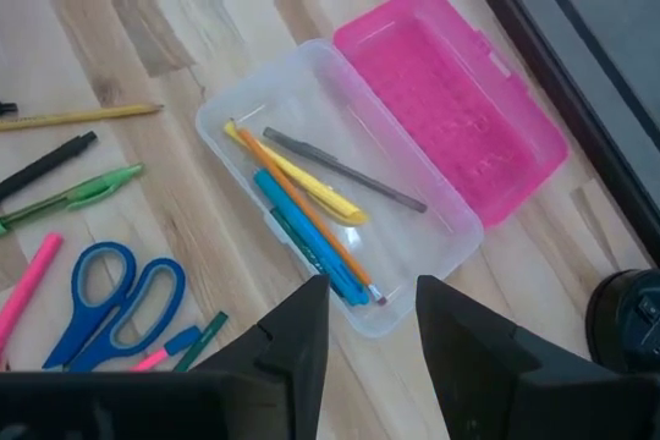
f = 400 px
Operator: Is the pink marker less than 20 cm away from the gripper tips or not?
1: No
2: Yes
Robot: 1: No
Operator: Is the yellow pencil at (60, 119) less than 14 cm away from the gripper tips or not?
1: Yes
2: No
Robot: 2: No
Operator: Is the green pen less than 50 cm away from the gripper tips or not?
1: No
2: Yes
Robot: 2: Yes
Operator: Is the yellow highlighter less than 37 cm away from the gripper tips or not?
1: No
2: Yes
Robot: 2: Yes
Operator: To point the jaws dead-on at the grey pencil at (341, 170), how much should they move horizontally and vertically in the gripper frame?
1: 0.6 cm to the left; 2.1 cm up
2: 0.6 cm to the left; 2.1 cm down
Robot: 2: 0.6 cm to the left; 2.1 cm down
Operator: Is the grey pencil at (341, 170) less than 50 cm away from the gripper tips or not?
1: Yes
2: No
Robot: 1: Yes
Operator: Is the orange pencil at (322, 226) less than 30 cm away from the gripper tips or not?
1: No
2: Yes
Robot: 2: Yes
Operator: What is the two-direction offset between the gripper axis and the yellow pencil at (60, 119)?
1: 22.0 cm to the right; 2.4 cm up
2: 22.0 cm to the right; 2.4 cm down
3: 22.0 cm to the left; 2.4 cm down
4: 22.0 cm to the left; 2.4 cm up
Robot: 4: 22.0 cm to the left; 2.4 cm up
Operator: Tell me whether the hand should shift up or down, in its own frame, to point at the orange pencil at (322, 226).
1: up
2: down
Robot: 2: down
